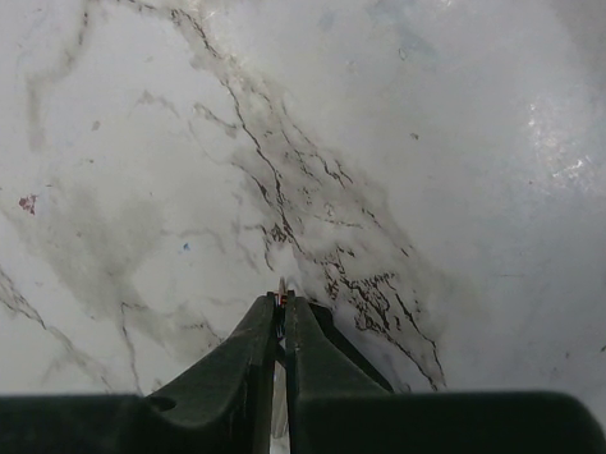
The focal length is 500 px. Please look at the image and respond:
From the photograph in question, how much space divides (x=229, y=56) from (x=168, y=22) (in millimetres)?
22

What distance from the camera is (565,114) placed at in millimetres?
124

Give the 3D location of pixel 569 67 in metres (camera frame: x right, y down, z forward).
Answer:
(0.064, -0.038, 0.121)

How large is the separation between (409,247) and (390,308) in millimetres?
20

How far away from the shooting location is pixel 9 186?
18.1 centimetres

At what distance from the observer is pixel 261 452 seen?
0.371 feet

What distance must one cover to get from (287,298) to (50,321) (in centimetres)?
10.0

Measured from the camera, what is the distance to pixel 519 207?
0.131 m

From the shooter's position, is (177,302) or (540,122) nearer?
(540,122)

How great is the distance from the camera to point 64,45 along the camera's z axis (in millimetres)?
161

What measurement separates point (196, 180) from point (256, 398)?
80 mm

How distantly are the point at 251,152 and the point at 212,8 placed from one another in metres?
0.042

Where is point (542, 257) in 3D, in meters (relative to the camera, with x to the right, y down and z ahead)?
(0.064, 0.008, 0.133)

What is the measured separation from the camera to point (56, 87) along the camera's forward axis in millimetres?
165

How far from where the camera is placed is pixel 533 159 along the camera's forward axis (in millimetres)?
128

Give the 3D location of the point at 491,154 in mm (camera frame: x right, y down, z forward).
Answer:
(49, -19, 131)

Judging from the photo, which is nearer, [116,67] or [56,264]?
[116,67]

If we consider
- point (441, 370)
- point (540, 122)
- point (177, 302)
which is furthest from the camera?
point (177, 302)

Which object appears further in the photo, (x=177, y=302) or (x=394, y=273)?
(x=177, y=302)

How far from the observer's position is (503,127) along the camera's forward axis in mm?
128

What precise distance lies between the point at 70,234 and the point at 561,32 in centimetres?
16.3

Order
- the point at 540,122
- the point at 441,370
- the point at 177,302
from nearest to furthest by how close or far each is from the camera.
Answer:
the point at 540,122
the point at 441,370
the point at 177,302

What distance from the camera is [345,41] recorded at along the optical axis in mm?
135
